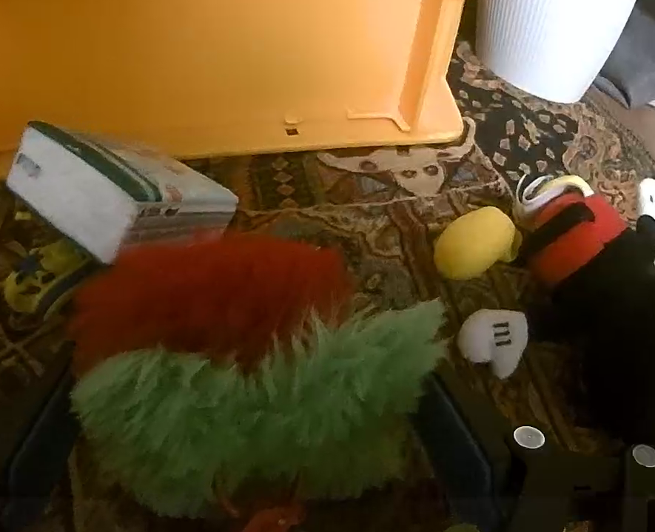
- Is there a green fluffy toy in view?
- yep
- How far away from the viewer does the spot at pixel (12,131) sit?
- 165 millimetres
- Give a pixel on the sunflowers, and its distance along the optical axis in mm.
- not in frame
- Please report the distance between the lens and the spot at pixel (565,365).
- 166 millimetres
